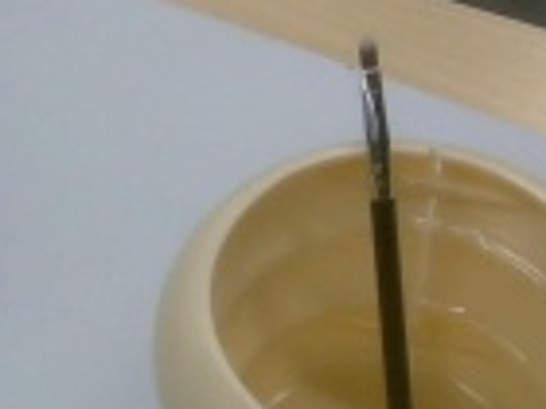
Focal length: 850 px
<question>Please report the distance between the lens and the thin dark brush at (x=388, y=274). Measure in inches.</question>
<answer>Maybe 8.0 in.</answer>
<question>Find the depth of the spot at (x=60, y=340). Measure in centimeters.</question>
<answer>It's roughly 29.0 cm from the lens.</answer>
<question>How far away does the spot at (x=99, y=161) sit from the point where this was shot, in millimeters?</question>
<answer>That's 347 mm.</answer>
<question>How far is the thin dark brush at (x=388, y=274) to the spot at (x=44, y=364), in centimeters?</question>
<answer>About 13.5 cm, straight-line.</answer>
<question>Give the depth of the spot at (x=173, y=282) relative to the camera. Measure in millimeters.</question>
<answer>Looks like 187 mm.</answer>
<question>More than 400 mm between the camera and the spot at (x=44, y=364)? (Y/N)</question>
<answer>N</answer>
